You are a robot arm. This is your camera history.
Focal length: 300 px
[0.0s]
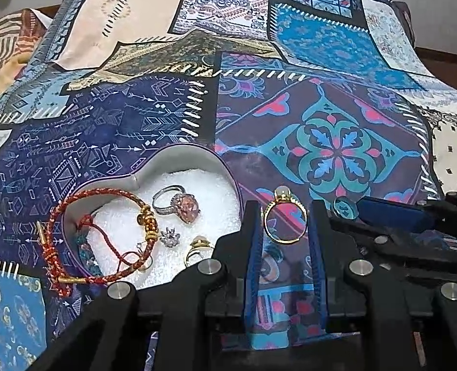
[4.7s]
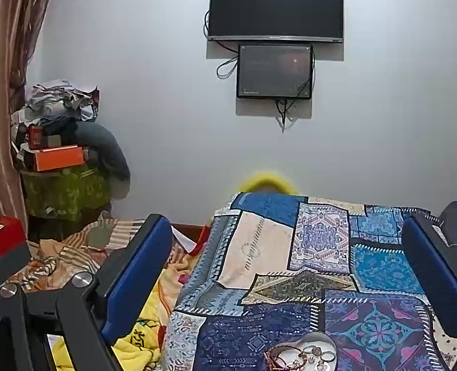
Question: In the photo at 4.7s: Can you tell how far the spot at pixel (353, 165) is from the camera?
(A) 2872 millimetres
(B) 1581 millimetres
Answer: B

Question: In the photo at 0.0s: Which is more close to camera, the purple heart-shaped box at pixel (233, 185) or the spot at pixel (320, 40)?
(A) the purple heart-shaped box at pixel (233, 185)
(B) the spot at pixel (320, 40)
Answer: A

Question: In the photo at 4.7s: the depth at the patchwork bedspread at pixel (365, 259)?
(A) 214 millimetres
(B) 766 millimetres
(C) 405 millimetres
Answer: B

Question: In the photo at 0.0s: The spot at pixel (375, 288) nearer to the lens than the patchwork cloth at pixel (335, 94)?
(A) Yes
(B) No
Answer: A

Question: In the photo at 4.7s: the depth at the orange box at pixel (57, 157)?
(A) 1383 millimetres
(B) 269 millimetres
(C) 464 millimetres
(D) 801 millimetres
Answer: A

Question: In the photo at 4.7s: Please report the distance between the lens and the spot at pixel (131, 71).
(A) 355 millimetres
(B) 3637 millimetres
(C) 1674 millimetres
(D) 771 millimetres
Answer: C

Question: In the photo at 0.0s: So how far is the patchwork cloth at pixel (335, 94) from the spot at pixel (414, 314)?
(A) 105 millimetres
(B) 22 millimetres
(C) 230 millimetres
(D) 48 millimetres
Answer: C

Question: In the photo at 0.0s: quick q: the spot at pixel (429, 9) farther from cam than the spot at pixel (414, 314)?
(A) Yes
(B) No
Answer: A

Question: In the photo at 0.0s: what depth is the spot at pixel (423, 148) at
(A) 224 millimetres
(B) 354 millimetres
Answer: A

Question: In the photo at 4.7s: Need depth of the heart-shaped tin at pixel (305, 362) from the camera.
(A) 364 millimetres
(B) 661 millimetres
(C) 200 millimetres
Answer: A

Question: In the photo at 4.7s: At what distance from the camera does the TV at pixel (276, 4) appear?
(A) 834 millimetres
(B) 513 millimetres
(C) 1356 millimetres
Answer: C

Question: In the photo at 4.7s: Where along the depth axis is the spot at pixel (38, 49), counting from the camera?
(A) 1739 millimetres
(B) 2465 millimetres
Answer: A

